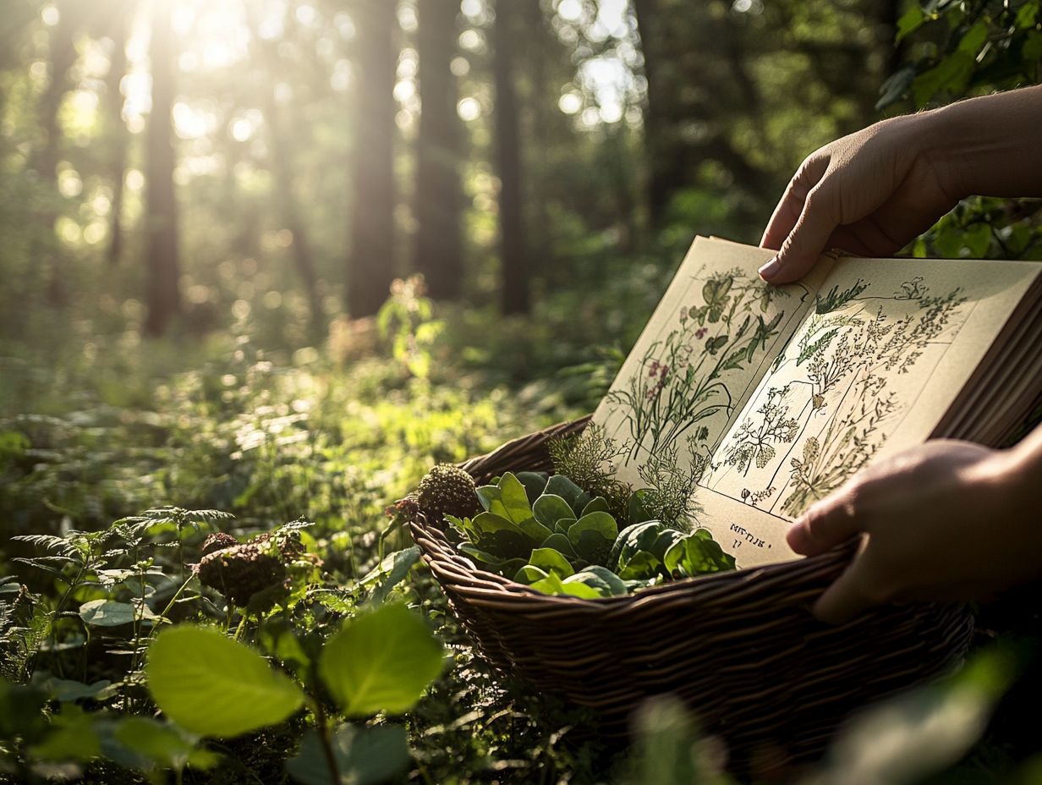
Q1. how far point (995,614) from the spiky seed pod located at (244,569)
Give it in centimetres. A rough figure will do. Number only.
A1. 55

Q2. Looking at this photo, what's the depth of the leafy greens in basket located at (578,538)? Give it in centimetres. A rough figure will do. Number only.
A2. 70

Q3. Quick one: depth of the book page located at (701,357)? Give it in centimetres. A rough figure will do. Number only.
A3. 84

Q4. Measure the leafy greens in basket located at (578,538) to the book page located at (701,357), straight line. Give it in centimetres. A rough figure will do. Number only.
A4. 22

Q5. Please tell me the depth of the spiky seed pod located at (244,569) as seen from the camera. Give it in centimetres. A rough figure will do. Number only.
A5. 69

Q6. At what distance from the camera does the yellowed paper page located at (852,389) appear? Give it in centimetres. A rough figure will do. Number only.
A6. 67

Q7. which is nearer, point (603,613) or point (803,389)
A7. point (603,613)

